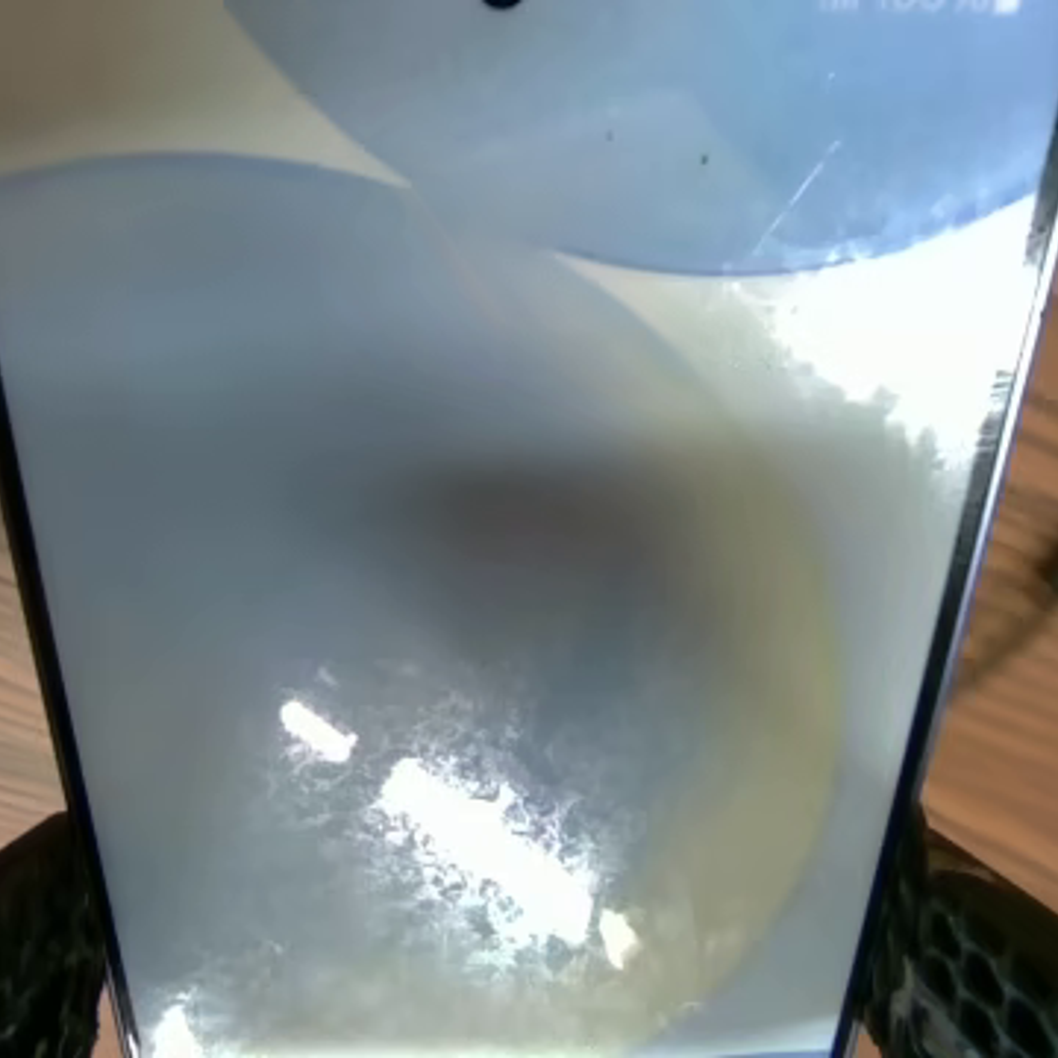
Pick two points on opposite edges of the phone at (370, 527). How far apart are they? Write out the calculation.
Real size ~ 7.5 cm
Opposite edges: (10, 527), (985, 527)
Size in pixels = 985 - 10 = 975 px
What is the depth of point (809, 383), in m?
0.068
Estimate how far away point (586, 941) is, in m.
0.089
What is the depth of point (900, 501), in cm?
7.2
